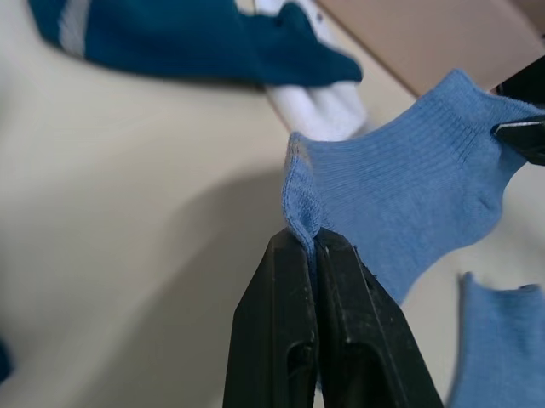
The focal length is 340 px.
Q: farther from camera: the point at <319, 320> or the point at <473, 367>?
A: point at <473, 367>
Q: What distance is there between the point at <111, 359> and the point at <130, 272>? Use metres. Round it. Leave out the unit.
A: 0.03
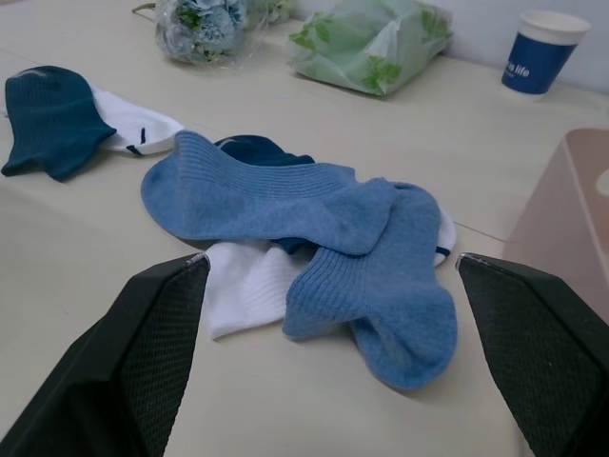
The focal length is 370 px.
Q: farther from camera: the point at <371, 175> or the point at <247, 96>?
A: point at <247, 96>
Q: What distance is there between the point at <371, 175> and the point at <64, 302>? Use metres. Round it. Leave out the unit.
A: 0.26
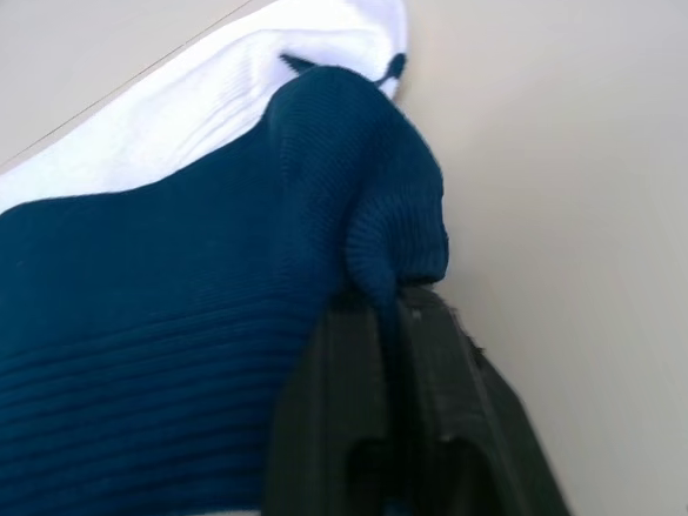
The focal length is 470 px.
Q: What distance is there between the point at <42, 273> and the point at <0, 198>? Use metres. Round it. Leave out the unit.
A: 0.04
